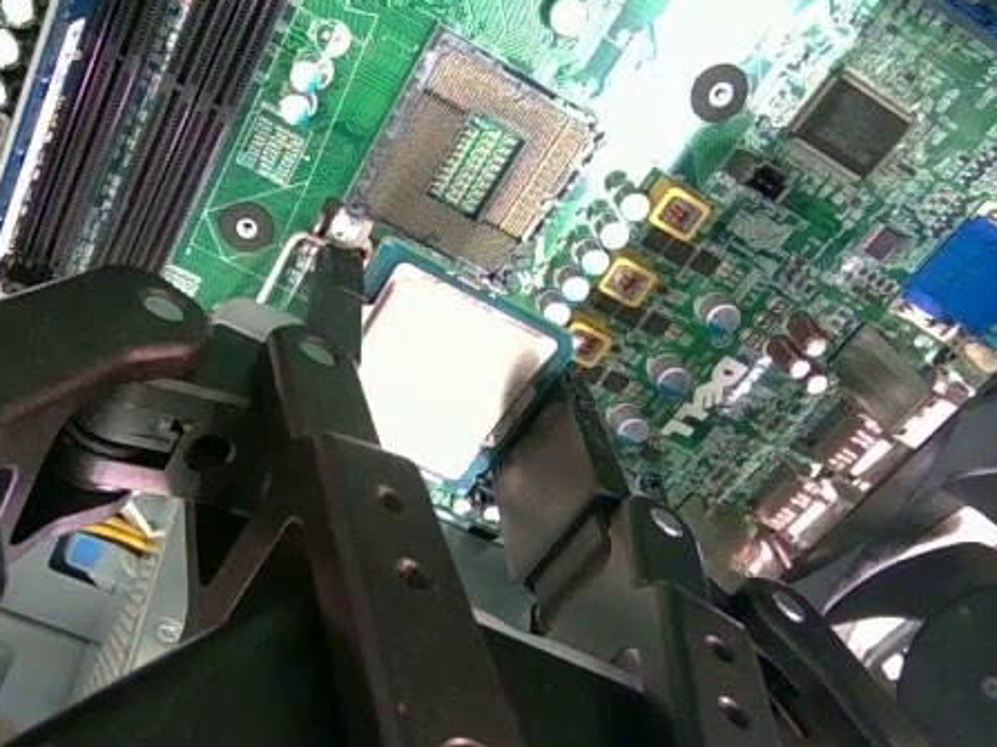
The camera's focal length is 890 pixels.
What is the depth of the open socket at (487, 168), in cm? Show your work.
Actual size ≈ 3.9 cm
Edges: (396, 114), (549, 206)
Apparent size = √((549 - 396)² + (206 - 114)²) = 179 px
Depth = focal length × actual size / apparent size = 890 × 3.9 / 179 = 19.4 cm
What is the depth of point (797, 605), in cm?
12.3
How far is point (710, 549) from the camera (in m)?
0.246
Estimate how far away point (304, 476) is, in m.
0.089
